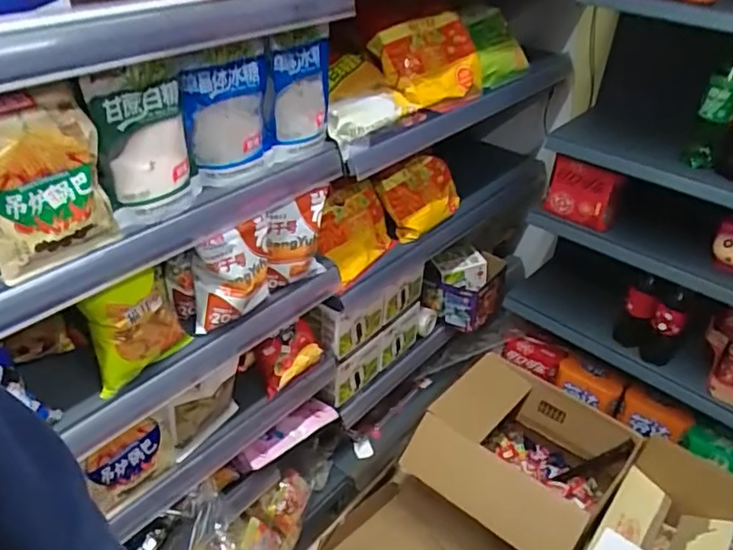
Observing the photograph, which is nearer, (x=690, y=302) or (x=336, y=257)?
(x=336, y=257)

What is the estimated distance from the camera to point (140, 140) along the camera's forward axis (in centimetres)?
68.8

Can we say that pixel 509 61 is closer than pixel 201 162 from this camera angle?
No

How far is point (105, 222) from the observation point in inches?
26.85

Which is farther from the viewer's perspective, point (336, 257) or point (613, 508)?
point (613, 508)

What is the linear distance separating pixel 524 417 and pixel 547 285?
368 mm

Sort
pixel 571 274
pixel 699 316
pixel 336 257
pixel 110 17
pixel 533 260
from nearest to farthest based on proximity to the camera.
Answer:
1. pixel 110 17
2. pixel 336 257
3. pixel 699 316
4. pixel 571 274
5. pixel 533 260

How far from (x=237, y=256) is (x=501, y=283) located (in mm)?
981

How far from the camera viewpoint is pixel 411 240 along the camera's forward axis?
4.369 feet

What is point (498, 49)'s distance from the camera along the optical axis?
135.2cm

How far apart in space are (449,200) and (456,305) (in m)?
0.303

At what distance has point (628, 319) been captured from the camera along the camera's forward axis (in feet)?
4.706

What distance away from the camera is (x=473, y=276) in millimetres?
1542

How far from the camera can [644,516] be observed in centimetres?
139.2

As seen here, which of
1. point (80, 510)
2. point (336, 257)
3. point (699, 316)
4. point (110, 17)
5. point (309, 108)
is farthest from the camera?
point (699, 316)

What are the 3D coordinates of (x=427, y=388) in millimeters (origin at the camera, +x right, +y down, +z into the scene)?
(177, 327, 1695)

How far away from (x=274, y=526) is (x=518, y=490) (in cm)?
54.9

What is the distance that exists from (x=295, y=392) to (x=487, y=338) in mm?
742

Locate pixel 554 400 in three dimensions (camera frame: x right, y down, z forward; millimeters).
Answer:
(499, 333, 1560)

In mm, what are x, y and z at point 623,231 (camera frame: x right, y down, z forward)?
(592, -99, 1355)

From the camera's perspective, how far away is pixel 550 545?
127.8cm

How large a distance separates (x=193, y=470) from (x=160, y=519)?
92 millimetres

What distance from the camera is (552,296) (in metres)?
1.576
